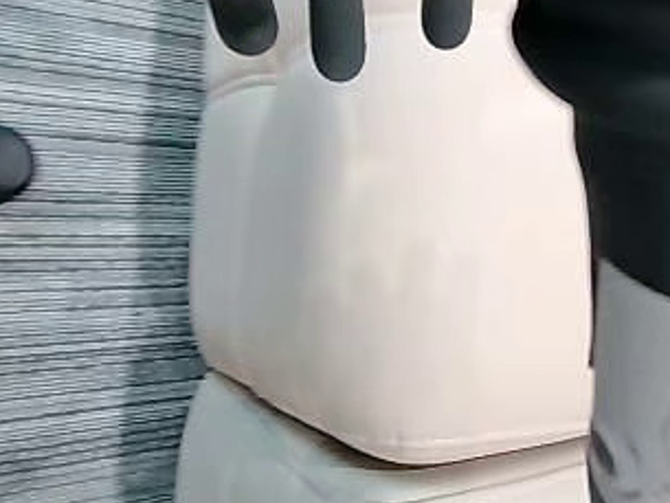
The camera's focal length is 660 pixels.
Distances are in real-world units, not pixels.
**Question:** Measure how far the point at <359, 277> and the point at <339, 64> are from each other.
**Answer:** 16.8 centimetres

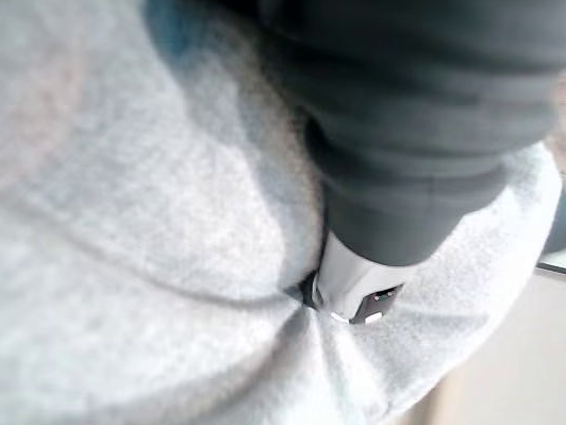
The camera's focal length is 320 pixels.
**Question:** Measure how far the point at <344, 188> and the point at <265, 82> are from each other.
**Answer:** 3.1 centimetres

